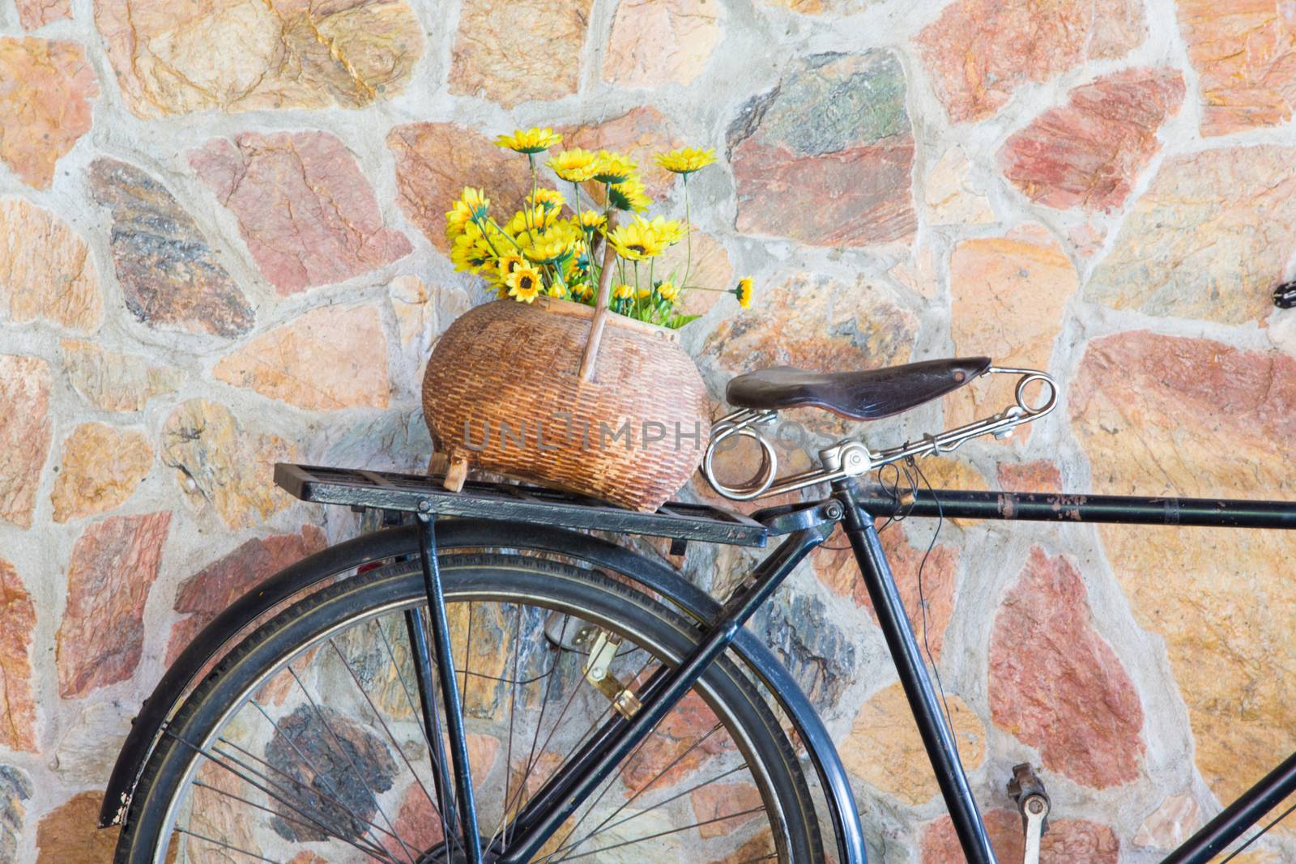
[INFO] nearer item, the beige stone at <1004, 313> vs the wicker basket: the wicker basket
[INFO] the rear luggage rack distance from lens: 1.1 m
[INFO] the bouquet of yellow flowers depth: 1.2 m
[INFO] the bouquet of yellow flowers at <581, 233> ↔ the wicker basket at <568, 401> distance: 0.2 m
[INFO] camera-to-pink stone at <1064, 679> distance: 1.4 m
[INFO] the point at <1118, 615> camera distance: 1.4 m
[INFO] depth at the point at <84, 151>: 1.3 m
